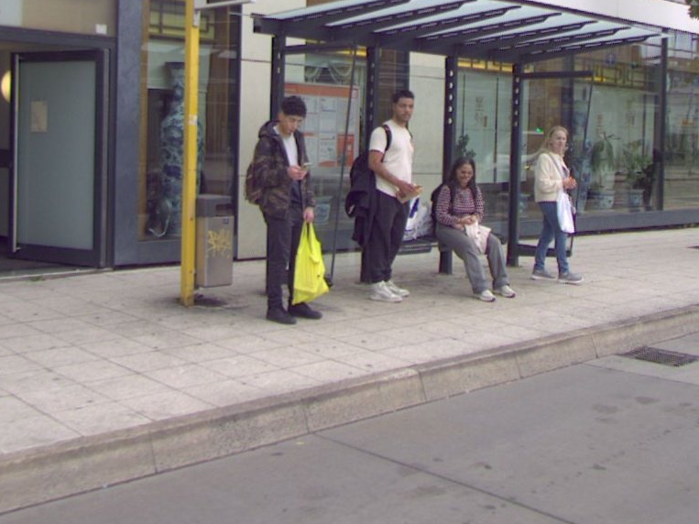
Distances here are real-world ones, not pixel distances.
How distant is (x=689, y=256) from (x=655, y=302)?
3793 mm

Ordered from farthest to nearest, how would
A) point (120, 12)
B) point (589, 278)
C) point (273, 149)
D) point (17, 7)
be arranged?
1. point (589, 278)
2. point (120, 12)
3. point (17, 7)
4. point (273, 149)

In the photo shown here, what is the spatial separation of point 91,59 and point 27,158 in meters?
1.28

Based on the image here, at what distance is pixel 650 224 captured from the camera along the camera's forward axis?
1649 cm

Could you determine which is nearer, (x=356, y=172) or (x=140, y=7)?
(x=356, y=172)

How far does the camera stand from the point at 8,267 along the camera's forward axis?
28.4 ft

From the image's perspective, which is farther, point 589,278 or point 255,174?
point 589,278

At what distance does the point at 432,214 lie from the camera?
29.1ft

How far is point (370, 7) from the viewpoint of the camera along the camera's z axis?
7033 mm

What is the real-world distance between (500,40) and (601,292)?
253 cm

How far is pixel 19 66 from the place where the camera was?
8657 millimetres

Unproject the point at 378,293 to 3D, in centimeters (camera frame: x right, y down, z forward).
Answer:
(24, 25, 808)

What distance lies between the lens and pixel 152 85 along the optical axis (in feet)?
31.7

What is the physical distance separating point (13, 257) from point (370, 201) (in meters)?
3.95

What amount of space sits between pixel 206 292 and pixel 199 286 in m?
0.25

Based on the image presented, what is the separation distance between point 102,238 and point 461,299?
11.5 ft

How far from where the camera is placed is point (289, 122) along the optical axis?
6732 mm

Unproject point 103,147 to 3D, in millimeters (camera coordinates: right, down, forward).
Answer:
(-2405, -1069, 8638)

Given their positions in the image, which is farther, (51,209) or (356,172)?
(51,209)

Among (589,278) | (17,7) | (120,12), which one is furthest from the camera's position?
(589,278)

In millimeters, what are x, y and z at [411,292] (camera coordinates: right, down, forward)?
(543, 254, 8329)

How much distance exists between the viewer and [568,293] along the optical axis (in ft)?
28.7

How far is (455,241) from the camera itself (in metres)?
8.66
